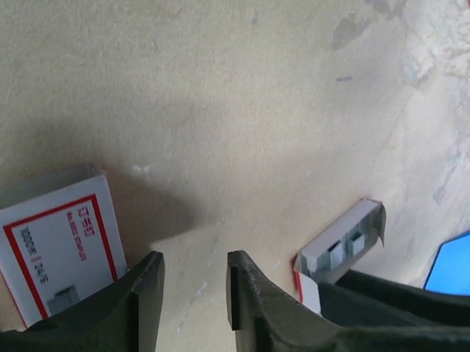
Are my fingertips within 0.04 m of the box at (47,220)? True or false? false
